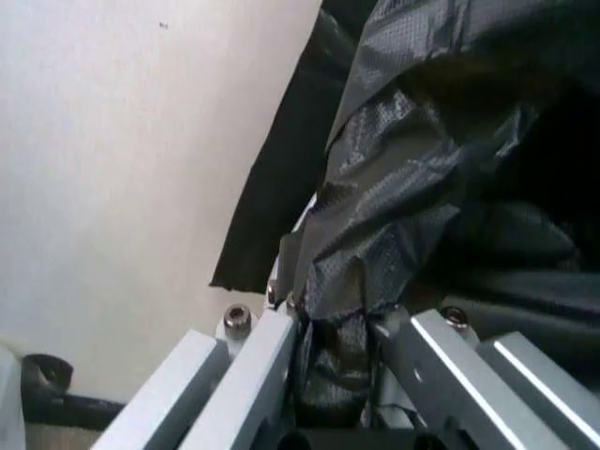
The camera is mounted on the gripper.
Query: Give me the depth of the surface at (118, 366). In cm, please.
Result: Its depth is about 45.9 cm.
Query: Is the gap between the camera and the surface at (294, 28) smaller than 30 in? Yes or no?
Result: yes
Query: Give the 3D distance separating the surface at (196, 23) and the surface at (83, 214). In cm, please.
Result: Roughly 21.9 cm.
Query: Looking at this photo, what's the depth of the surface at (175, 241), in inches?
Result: Depth: 15.3 in.
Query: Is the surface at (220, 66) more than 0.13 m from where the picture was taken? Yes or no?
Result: yes
